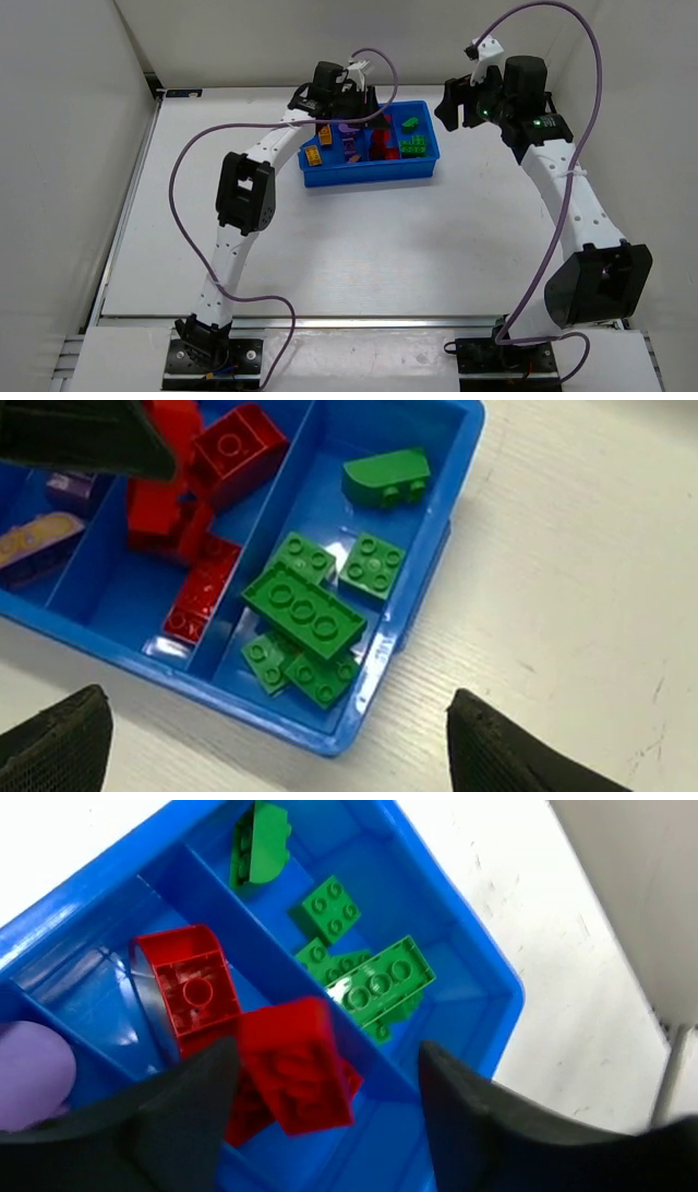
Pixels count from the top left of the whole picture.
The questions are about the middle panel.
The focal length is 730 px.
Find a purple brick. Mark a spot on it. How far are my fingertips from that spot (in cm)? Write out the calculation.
Where the fingertips would meet: at (276, 705), depth ≈ 14.9 cm
Purple brick: at (30, 546), depth ≈ 41.3 cm
Forward = object depth - fingertip depth = 41.3 - 14.9 = 26.4 cm
Right of the fingertips ≈ -15.1 cm
Down from the fingertips ≈ -6.1 cm
Straight-line distance = √(forward² + right² + down²) = √(26.4² + (-15.1)² + (-6.1)²) = 31.0 cm
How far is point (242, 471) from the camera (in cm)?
41.1
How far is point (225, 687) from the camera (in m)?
0.420
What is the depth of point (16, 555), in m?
0.411
